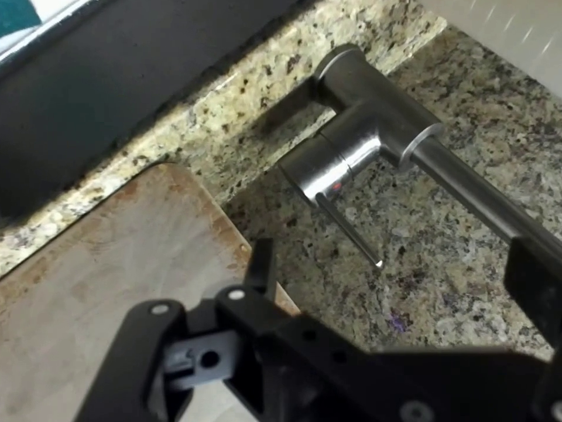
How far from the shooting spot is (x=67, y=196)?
0.994ft

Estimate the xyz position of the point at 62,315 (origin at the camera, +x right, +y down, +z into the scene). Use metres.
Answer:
(-0.146, 0.070, 0.301)

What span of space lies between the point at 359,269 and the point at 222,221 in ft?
0.404

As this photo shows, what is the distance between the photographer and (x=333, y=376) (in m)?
0.079

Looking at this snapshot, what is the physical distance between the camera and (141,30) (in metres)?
0.349

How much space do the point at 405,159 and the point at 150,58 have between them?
8.14 inches

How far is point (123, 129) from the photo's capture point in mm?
310

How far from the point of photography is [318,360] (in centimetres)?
8.4

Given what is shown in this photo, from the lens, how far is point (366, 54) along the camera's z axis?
37.2 centimetres

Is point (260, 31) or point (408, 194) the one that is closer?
point (260, 31)

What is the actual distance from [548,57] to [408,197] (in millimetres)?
142

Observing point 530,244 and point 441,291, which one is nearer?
point 530,244

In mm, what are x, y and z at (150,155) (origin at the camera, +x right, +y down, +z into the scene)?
(-92, -39, 313)

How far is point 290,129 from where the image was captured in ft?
1.249

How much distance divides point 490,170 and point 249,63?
0.706 ft

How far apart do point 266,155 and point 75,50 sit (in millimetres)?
174

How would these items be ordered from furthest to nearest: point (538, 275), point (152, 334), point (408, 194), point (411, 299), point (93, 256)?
point (408, 194), point (411, 299), point (93, 256), point (538, 275), point (152, 334)

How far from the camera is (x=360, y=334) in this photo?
1.077ft

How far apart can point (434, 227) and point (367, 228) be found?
0.055m

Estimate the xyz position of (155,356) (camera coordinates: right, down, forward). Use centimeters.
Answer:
(-2.6, 3.1, 9.3)

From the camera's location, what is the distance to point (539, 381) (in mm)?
75

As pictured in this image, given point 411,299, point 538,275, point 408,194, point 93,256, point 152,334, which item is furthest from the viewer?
point 408,194

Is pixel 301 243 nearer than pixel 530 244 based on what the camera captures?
No
